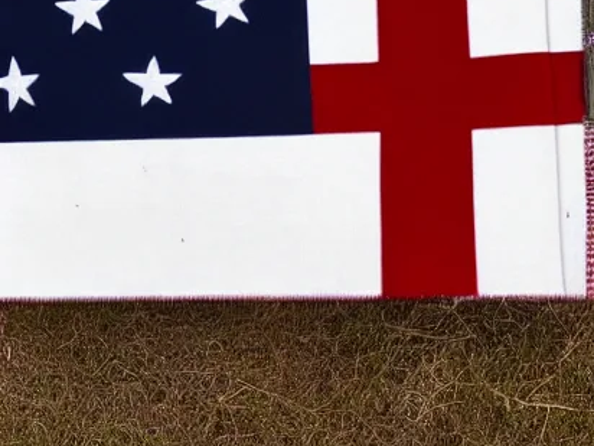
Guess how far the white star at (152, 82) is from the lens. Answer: ~1.40 m
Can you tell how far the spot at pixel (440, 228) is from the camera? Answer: ~1.36 m
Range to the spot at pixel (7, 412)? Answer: ~1.51 m
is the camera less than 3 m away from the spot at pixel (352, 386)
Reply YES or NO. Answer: YES
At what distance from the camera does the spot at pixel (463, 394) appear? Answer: ~1.45 m
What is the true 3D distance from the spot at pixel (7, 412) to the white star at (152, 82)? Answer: ~0.44 m
